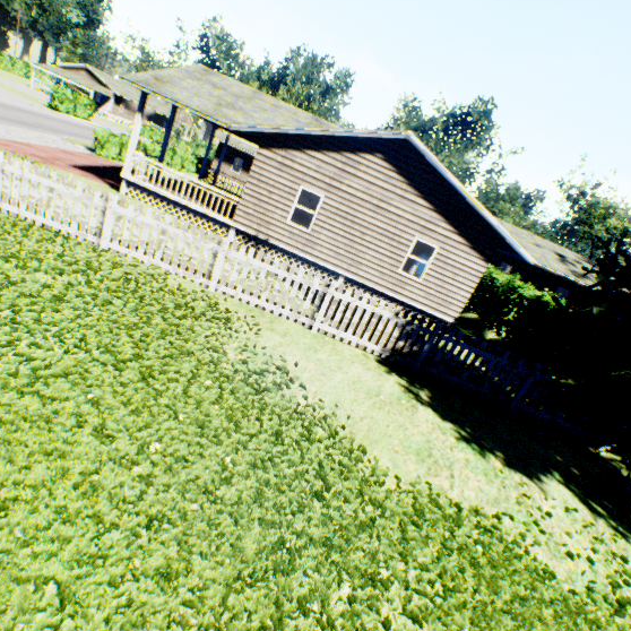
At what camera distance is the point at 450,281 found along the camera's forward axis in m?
14.9

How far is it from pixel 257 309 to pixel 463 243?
9.96m

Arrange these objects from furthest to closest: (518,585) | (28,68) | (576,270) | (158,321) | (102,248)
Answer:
(28,68) → (576,270) → (102,248) → (158,321) → (518,585)

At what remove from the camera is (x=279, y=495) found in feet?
11.9

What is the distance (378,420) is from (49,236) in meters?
7.46

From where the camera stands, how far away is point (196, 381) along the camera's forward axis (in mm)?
4654

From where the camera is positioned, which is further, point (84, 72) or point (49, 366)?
point (84, 72)

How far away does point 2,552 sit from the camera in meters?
2.37

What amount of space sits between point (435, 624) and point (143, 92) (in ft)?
56.9

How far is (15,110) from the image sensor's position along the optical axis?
28.9 m

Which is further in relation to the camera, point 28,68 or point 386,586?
point 28,68

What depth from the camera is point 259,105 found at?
53.5 feet

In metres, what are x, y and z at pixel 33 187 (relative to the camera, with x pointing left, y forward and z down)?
(5.88, 7.39, -2.68)

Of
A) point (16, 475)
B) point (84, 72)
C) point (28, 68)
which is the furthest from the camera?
point (28, 68)

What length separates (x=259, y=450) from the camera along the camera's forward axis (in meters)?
4.10

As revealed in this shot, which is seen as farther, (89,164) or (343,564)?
(89,164)

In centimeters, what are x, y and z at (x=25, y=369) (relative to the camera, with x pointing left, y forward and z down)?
(304, 376, 56)

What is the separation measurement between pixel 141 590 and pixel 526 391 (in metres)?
8.36

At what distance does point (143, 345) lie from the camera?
495cm

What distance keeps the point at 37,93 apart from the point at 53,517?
71.8m

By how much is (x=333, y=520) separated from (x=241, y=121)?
572 inches

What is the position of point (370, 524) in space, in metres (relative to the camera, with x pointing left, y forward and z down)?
(-0.57, 3.82, 2.16)

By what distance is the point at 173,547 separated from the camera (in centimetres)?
284
